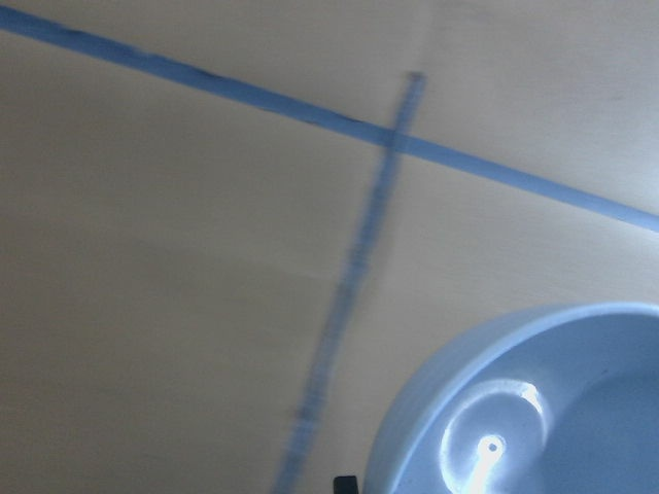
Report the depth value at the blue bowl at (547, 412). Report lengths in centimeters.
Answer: Close to 19.3 centimeters.
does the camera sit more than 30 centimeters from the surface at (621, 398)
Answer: No
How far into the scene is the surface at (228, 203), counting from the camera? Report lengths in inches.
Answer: 9.2 inches from the camera.
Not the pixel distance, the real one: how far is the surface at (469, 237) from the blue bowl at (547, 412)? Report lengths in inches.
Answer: About 4.2 inches apart.
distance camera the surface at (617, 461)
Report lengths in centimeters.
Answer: 18.7 centimeters from the camera.
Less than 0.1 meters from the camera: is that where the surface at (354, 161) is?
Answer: No
